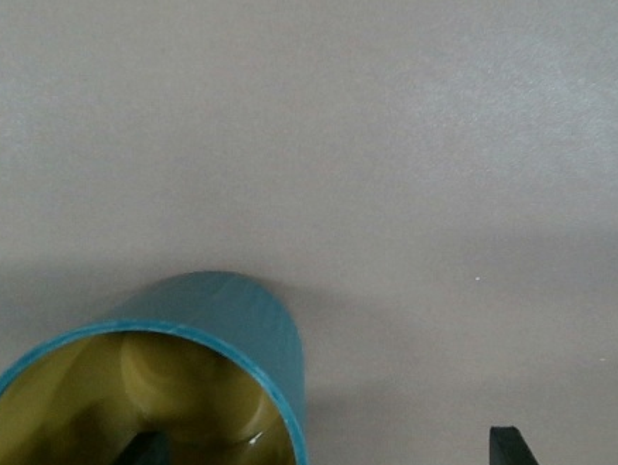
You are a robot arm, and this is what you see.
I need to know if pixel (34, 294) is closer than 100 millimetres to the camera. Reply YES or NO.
NO.
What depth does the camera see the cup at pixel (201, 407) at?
Somewhere near 221 millimetres.
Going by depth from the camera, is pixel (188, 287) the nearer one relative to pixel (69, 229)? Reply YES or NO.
YES.
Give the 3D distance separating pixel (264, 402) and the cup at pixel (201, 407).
I get 25 millimetres.
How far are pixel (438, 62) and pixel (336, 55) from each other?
It's about 41 millimetres.
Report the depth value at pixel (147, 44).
219 millimetres or so.
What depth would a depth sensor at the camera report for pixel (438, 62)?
Roughly 218 millimetres.
